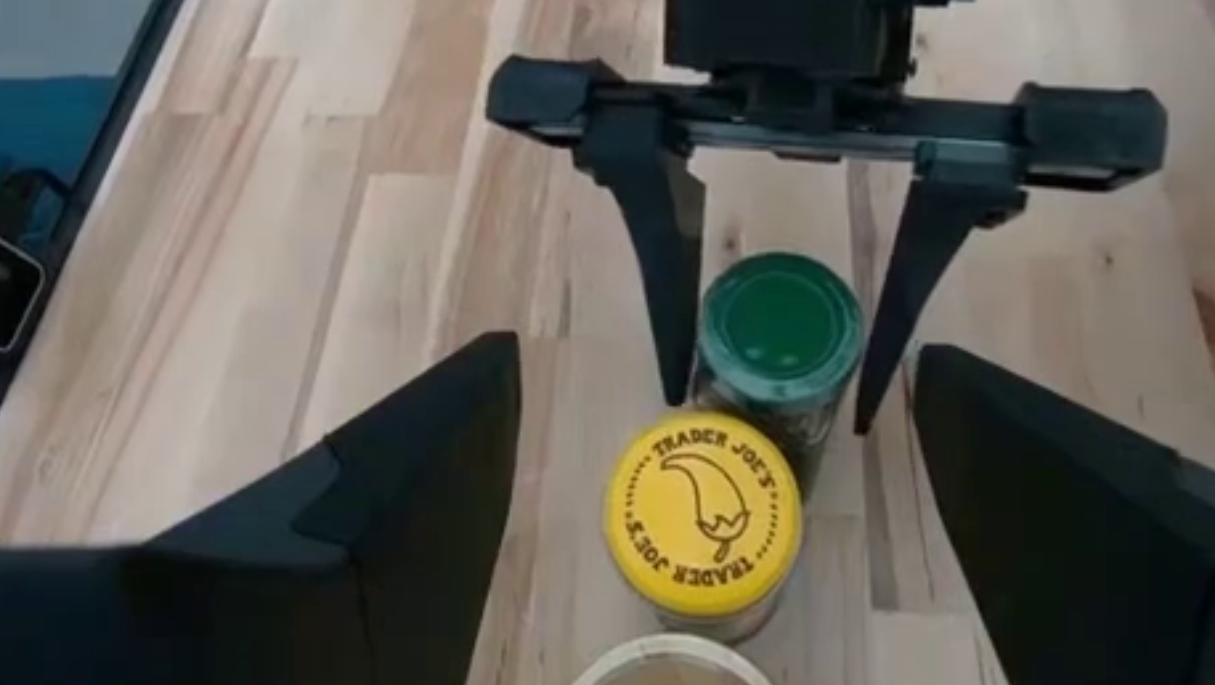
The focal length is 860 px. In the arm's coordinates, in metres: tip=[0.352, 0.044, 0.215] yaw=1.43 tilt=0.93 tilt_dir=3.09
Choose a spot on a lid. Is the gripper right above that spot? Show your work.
Lid: at (701, 497)
Going straight down, the gripper lands at: (748, 561)
Error right in the image ≈ -0.010 m
Error up in the image ≈ 0.015 m
Image right, in the arm's axes = (cos(yaw), sin(yaw)) = (cos(1.43), sin(1.43)) = (0.140, 0.990)
Image up, in the arm's axes = (-sin(yaw), cos(yaw)) = (-0.990, 0.140)
Move = error right × image right + error up × image up = -0.010 × (0.140, 0.990) + 0.015 × (-0.990, 0.140) = (-0.016, -0.008) m
Goal = tip + move = (0.352, 0.044) + (-0.016, -0.008) = (0.336, 0.036) m
Length of the move = √((-0.016)² + (-0.008)²) = 0.018 m
Lined up (within 0.02 m)? 0.018 < 0.02, so yes
